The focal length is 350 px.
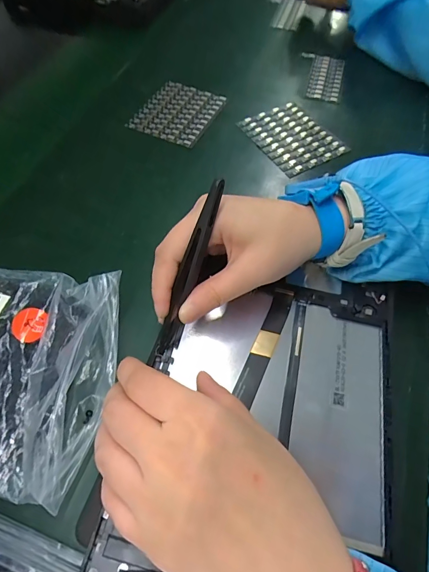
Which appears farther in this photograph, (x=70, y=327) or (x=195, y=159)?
(x=195, y=159)

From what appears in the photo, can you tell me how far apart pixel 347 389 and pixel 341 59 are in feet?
1.43

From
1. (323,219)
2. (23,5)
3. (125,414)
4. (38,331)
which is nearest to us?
(125,414)

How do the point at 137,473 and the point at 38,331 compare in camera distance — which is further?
the point at 38,331

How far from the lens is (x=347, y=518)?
186 millimetres

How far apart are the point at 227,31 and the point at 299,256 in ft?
1.43

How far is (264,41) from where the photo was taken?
18.95 inches

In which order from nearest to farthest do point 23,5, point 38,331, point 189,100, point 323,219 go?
point 323,219
point 38,331
point 189,100
point 23,5

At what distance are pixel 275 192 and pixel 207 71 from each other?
0.620 feet

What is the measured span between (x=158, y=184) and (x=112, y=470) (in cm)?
25.6

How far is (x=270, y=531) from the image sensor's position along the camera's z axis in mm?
136

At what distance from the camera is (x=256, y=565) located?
13.2 cm

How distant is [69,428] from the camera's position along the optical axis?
22.3cm

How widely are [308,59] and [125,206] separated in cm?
34.1

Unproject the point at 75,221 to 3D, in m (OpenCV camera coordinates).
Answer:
(-0.124, -0.058, 0.312)

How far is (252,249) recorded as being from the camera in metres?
0.20

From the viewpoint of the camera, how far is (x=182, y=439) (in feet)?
0.50

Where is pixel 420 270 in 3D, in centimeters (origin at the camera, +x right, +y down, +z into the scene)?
(14.1, -1.0, 24.3)

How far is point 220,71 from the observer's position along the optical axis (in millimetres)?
422

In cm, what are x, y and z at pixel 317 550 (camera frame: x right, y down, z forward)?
(3.9, 9.9, 13.4)

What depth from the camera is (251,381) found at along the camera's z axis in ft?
0.73

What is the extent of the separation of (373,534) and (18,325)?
0.810ft

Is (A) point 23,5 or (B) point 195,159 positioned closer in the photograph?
(B) point 195,159
